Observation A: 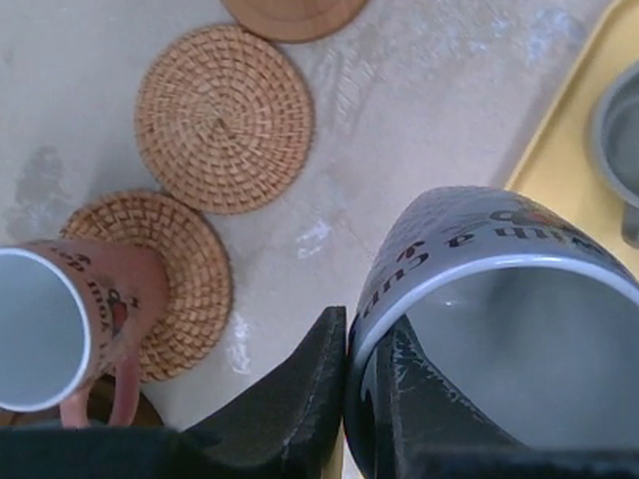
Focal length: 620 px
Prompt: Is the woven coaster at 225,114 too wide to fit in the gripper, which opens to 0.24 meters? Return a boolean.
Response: false

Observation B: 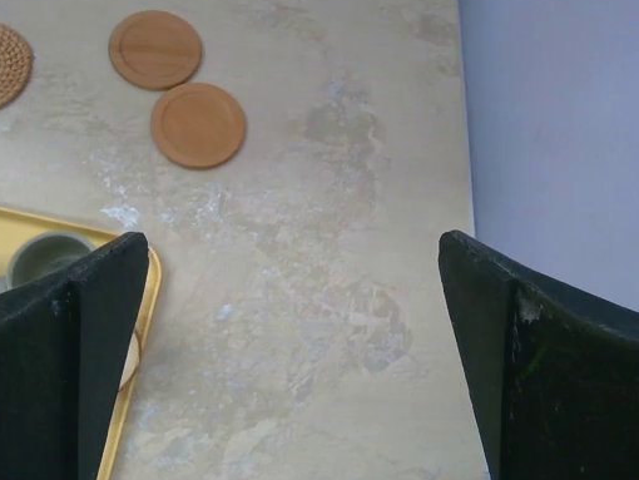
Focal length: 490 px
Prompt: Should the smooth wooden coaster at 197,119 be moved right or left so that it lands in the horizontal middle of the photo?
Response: right

